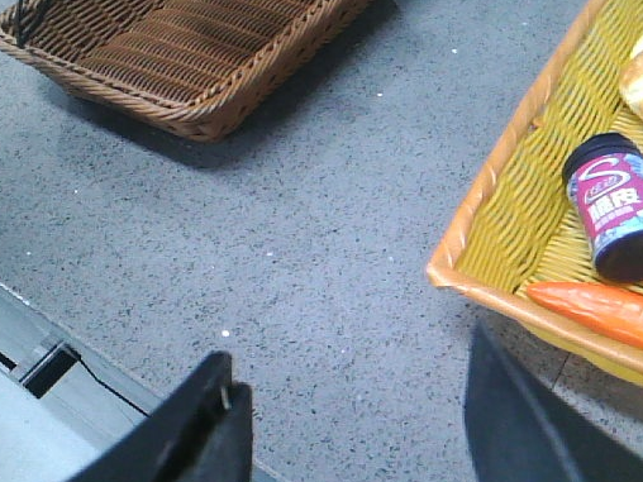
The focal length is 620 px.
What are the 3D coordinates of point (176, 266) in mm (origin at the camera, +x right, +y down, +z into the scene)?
(-96, 17, 418)

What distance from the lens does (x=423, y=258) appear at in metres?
0.399

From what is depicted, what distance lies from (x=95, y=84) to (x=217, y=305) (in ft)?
0.609

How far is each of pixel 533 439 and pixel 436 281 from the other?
226 mm

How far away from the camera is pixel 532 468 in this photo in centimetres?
8.0

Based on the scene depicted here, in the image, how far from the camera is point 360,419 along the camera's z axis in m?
0.337

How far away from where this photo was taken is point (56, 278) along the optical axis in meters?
0.423

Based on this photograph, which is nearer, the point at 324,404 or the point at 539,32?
the point at 324,404

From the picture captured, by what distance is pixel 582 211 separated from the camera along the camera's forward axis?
359 millimetres

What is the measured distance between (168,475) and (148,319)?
13.00 inches

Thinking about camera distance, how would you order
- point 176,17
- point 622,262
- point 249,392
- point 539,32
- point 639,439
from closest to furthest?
point 249,392
point 639,439
point 622,262
point 539,32
point 176,17

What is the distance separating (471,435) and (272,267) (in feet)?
0.997

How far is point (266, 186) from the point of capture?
45.6 cm

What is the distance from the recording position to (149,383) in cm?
36.5

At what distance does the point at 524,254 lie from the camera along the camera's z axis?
0.363 metres

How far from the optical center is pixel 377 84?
1.698 feet

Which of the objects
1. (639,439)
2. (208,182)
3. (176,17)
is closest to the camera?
(639,439)

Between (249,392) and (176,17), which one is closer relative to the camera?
(249,392)

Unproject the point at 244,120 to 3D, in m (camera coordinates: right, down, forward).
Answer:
(-0.062, -0.097, 0.504)

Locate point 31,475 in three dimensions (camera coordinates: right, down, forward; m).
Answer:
(-0.555, 0.447, 1.237)

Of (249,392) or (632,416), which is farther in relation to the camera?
(632,416)

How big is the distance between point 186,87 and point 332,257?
214 mm

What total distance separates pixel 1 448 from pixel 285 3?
43.84 inches
